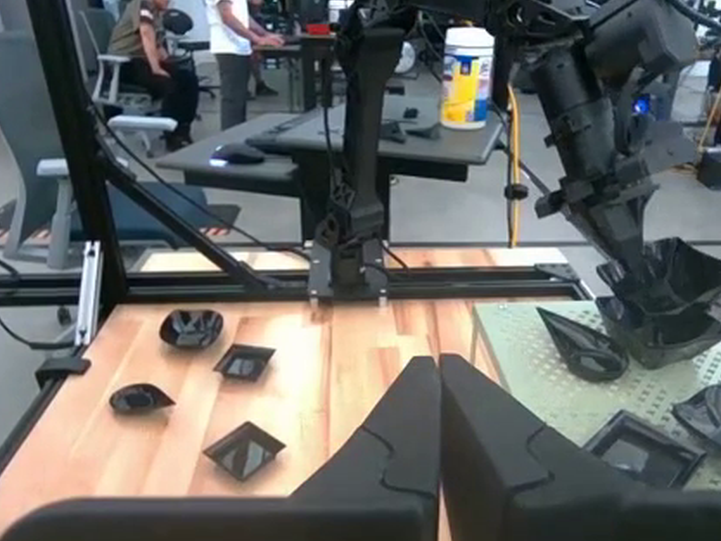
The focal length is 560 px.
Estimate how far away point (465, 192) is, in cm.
347.0
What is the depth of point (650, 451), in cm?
38.5
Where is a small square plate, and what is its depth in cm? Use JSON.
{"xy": [241, 365], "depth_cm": 69.9}
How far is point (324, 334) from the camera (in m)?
0.78
